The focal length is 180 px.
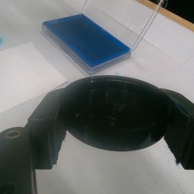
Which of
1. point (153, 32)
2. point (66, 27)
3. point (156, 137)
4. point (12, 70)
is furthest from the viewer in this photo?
point (153, 32)

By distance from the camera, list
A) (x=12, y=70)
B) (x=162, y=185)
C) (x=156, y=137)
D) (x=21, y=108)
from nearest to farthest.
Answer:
(x=156, y=137)
(x=162, y=185)
(x=21, y=108)
(x=12, y=70)

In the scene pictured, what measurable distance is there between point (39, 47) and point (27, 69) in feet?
0.176

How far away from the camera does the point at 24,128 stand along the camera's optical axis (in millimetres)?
71

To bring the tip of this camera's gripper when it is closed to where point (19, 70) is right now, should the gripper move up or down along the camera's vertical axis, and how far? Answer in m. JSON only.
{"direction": "up", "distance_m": 0.043}

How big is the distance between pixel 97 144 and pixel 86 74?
0.183m

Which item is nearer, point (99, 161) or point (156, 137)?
point (156, 137)

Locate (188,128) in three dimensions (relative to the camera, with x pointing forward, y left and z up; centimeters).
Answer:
(7.2, -3.8, -1.3)

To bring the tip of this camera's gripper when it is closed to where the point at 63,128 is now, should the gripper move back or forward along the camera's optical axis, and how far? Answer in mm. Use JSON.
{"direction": "back", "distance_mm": 24}

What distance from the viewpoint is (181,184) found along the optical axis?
0.171 meters

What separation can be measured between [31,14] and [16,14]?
1.06 inches

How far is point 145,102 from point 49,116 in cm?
5.0

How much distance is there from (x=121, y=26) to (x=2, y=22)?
0.746ft

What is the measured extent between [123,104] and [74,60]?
0.630ft

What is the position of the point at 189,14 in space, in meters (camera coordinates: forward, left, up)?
(1.568, -0.836, 0.749)

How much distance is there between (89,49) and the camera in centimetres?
27.0

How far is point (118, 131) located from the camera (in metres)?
0.073

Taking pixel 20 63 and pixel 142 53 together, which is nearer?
pixel 20 63

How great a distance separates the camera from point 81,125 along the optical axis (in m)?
0.077

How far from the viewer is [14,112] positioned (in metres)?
0.195

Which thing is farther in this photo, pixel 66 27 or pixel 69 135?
pixel 66 27

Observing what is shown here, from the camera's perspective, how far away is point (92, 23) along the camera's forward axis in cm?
32.1

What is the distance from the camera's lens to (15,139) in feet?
0.214

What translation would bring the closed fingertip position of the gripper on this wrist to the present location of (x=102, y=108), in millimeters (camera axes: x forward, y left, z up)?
(-21, 6, 0)

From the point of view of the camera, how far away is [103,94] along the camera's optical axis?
92mm

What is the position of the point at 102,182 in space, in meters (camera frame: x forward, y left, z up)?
(0.162, -0.005, -0.079)

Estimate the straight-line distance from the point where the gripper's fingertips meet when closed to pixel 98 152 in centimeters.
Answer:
8.5
